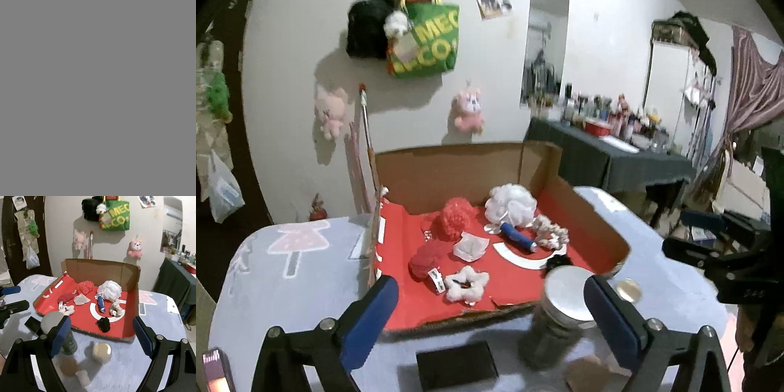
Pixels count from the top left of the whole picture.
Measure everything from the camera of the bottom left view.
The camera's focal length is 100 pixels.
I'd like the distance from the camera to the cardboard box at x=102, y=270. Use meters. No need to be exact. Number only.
0.42
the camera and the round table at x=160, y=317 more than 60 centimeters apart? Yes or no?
no
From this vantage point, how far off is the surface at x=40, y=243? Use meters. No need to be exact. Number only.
1.19
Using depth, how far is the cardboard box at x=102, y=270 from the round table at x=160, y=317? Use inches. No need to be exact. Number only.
13
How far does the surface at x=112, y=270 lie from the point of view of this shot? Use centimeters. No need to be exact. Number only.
41
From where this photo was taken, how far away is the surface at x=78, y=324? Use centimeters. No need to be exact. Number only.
30
